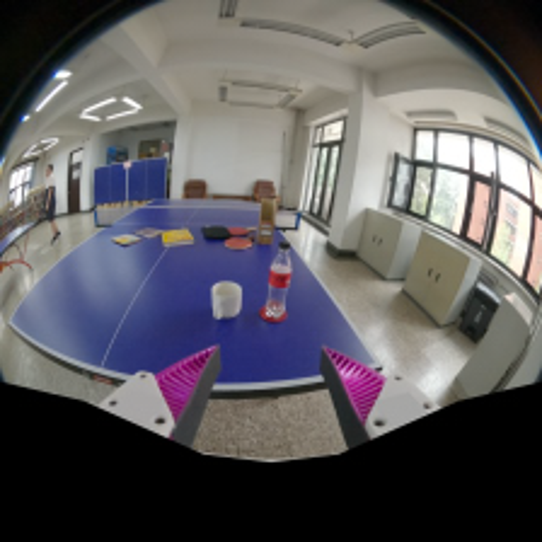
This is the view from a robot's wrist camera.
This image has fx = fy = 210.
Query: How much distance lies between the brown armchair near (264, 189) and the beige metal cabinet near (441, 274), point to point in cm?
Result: 546.0
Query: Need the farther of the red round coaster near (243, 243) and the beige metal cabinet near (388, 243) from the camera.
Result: beige metal cabinet
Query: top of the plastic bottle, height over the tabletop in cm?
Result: 21.8
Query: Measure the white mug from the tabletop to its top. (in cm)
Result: 8.5
